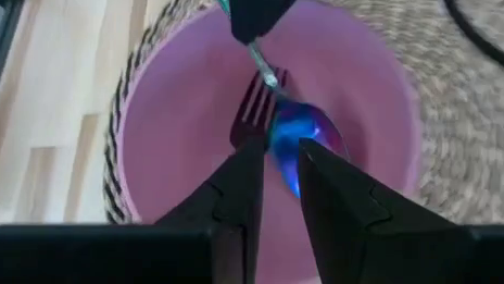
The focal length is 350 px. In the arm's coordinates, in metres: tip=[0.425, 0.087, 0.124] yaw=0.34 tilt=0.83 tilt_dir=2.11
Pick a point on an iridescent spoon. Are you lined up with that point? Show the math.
Iridescent spoon: at (301, 121)
Going straight down, the gripper lands at: (307, 208)
Error right in the image ≈ 0.002 m
Error up in the image ≈ 0.041 m
Image right, in the arm's axes = (cos(yaw), sin(yaw)) = (cos(0.34), sin(0.34)) = (0.943, 0.333)
Image up, in the arm's axes = (-sin(yaw), cos(yaw)) = (-0.333, 0.943)
Move = error right · image right + error up · image up = 0.002 · (0.943, 0.333) + 0.041 · (-0.333, 0.943) = (-0.012, 0.039) m
Goal = tip + move = (0.425, 0.087) + (-0.012, 0.039) = (0.413, 0.126) m
Length of the move = √((-0.012)² + 0.039²) = 0.041 m
Lined up (within 0.02 m)? 0.041 ≥ 0.02, so no
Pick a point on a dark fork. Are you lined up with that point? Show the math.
Dark fork: at (250, 125)
Going straight down, the gripper lands at: (307, 208)
Error right in the image ≈ -0.030 m
Error up in the image ≈ 0.045 m
Image right, in the arm's axes = (cos(yaw), sin(yaw)) = (cos(0.34), sin(0.34)) = (0.943, 0.333)
Image up, in the arm's axes = (-sin(yaw), cos(yaw)) = (-0.333, 0.943)
Move = error right · image right + error up · image up = -0.030 · (0.943, 0.333) + 0.045 · (-0.333, 0.943) = (-0.043, 0.032) m
Goal = tip + move = (0.425, 0.087) + (-0.043, 0.032) = (0.382, 0.119) m
Length of the move = √((-0.043)² + 0.032²) = 0.054 m
Lined up (within 0.02 m)? 0.054 ≥ 0.02, so no
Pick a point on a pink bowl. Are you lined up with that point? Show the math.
Pink bowl: at (189, 84)
Going straight down, the gripper lands at: (307, 208)
Error right in the image ≈ -0.067 m
Error up in the image ≈ 0.071 m
Image right, in the arm's axes = (cos(yaw), sin(yaw)) = (cos(0.34), sin(0.34)) = (0.943, 0.333)
Image up, in the arm's axes = (-sin(yaw), cos(yaw)) = (-0.333, 0.943)
Move = error right · image right + error up · image up = -0.067 · (0.943, 0.333) + 0.071 · (-0.333, 0.943) = (-0.087, 0.045) m
Goal = tip + move = (0.425, 0.087) + (-0.087, 0.045) = (0.338, 0.132) m
Length of the move = √((-0.087)² + 0.045²) = 0.098 m
Lined up (within 0.02 m)? 0.098 ≥ 0.02, so no
